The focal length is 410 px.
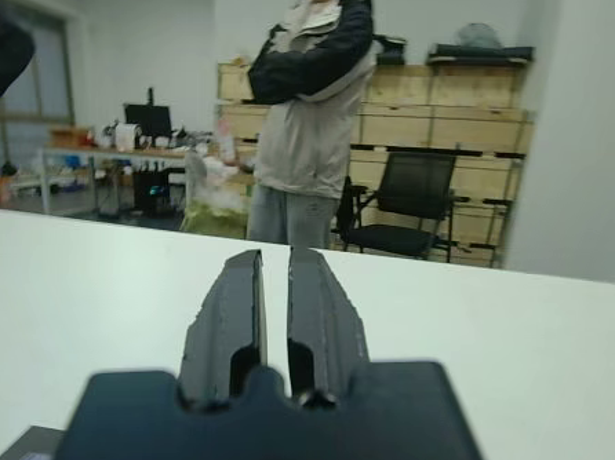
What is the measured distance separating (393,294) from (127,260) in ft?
1.19

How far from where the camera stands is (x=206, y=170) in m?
2.80

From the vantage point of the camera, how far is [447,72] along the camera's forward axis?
2.84 m

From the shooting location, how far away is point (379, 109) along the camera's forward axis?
285.5cm

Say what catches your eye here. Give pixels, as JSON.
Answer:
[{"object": "grey jacket", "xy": [310, 102]}]

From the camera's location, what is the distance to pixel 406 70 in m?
2.88

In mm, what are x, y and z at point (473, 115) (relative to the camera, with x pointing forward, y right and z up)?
(2770, 1043, 717)

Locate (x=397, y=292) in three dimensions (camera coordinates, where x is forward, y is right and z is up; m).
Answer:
(0.528, 0.115, -0.081)

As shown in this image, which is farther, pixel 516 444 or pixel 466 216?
pixel 466 216

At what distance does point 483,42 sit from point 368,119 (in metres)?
0.91

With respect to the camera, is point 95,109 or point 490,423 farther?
point 95,109

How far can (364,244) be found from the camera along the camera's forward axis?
2.26m

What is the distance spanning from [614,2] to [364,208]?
1.64m

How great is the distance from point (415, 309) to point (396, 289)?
0.06 meters

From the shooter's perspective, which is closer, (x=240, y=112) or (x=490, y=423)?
(x=490, y=423)

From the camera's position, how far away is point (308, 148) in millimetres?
1300

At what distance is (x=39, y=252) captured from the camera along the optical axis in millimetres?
549

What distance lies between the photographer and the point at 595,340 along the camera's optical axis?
0.45m
